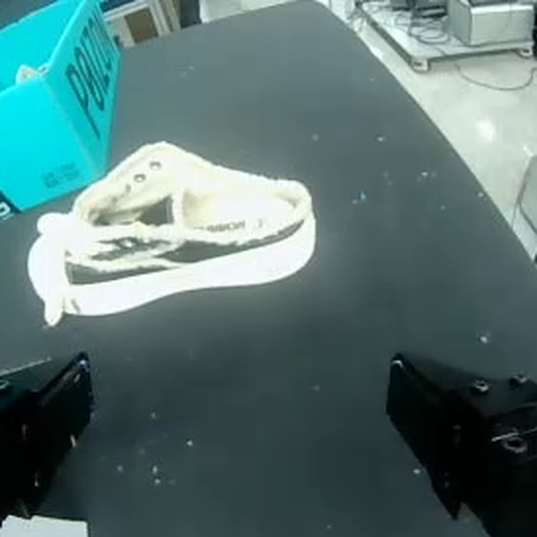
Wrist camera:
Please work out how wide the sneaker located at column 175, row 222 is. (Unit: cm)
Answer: 12.0
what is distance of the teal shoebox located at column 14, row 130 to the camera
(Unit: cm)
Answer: 39.9
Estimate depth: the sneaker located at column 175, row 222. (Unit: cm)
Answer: 29.9
